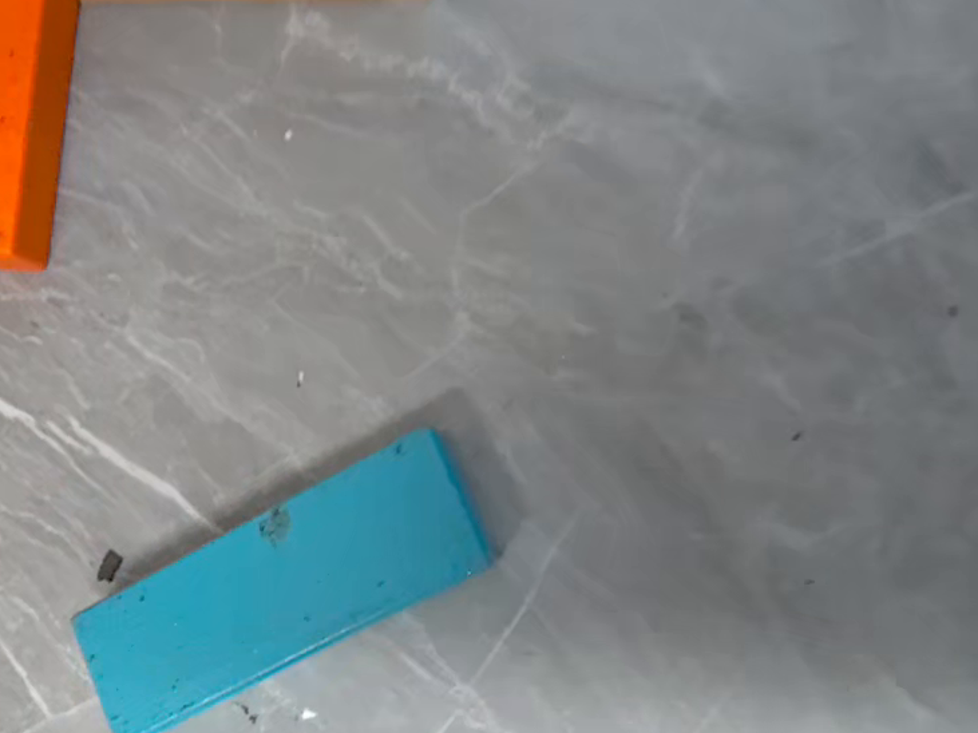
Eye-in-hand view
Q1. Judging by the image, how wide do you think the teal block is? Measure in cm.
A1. 2.9

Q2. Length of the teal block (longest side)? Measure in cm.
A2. 9.0

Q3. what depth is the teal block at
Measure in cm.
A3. 18.7

